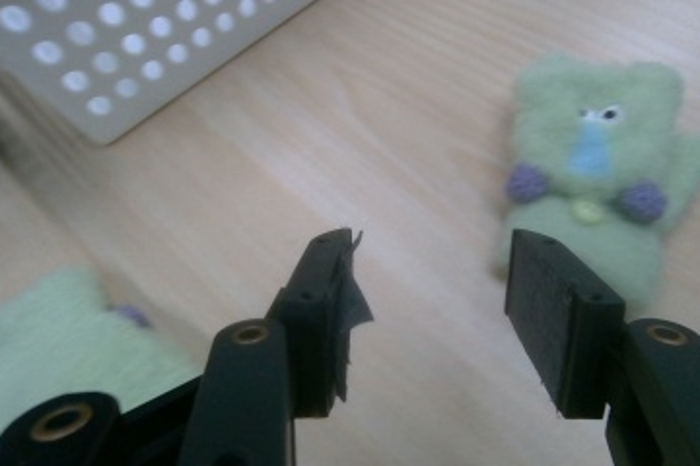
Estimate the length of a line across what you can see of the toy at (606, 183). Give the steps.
Physical size ≈ 7.8 cm
Opposite edges: (511, 173), (693, 194)
Size in pixels = sqrt((693 - 511)^2 + (194 - 173)^2) = 183 px
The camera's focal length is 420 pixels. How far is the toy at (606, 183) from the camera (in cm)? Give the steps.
Distance from the camera = focal length * physical size / size in pixels = 420 * 7.8 / 183 = 17.9 cm
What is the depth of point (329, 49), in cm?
23.7
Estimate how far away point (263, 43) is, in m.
0.24
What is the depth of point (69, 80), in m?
0.18
